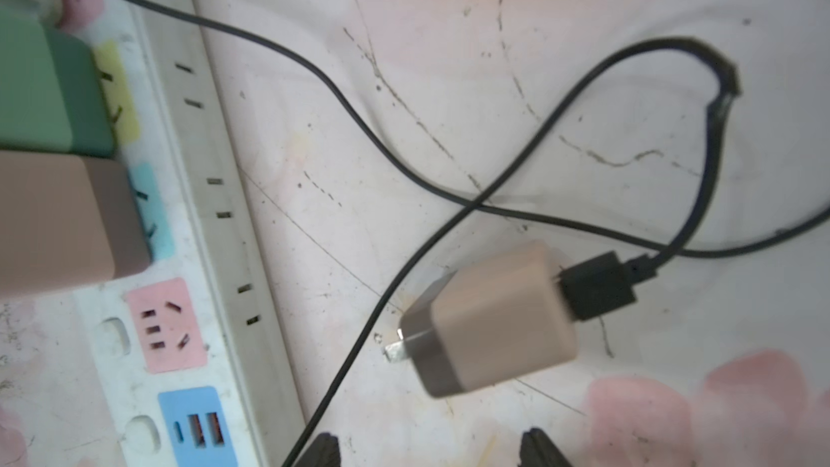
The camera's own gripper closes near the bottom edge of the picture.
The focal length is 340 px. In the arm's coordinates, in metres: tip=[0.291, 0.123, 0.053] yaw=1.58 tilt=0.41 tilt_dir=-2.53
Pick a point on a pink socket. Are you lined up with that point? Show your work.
Pink socket: at (165, 325)
Where the gripper would land: (453, 380)
Offset right in the image ≈ -0.112 m
Offset up in the image ≈ 0.021 m
Image right, in the arm's axes = (cos(yaw), sin(yaw)) = (cos(1.58), sin(1.58)) = (-0.009, 1.000)
Image up, in the arm's axes = (-sin(yaw), cos(yaw)) = (-1.000, -0.009)
Move = offset right · image right + offset up · image up = -0.112 · (-0.009, 1.000) + 0.021 · (-1.000, -0.009) = (-0.020, -0.112) m
Goal = tip + move = (0.291, 0.123) + (-0.020, -0.112) = (0.271, 0.011) m
Length of the move = √((-0.020)² + (-0.112)²) = 0.114 m
Lined up (within 0.02 m)? 0.114 ≥ 0.02, so no
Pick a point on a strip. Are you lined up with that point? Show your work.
Strip: at (220, 254)
Where the gripper would land: (453, 380)
Offset right in the image ≈ -0.088 m
Offset up in the image ≈ 0.048 m
Image right, in the arm's axes = (cos(yaw), sin(yaw)) = (cos(1.58), sin(1.58)) = (-0.009, 1.000)
Image up, in the arm's axes = (-sin(yaw), cos(yaw)) = (-1.000, -0.009)
Move = offset right · image right + offset up · image up = -0.088 · (-0.009, 1.000) + 0.048 · (-1.000, -0.009) = (-0.047, -0.088) m
Goal = tip + move = (0.291, 0.123) + (-0.047, -0.088) = (0.244, 0.035) m
Length of the move = √((-0.047)² + (-0.088)²) = 0.100 m
Lined up (within 0.02 m)? 0.100 ≥ 0.02, so no
